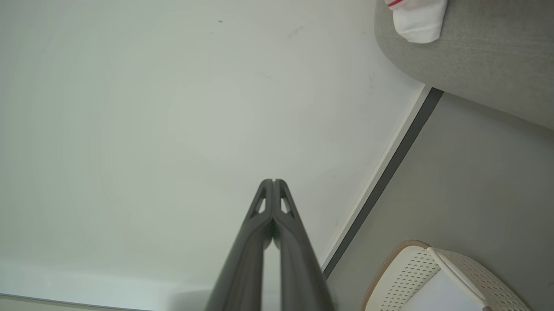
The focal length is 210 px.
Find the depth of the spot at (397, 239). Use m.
0.642
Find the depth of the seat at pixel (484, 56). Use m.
0.185
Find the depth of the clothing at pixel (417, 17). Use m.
0.222
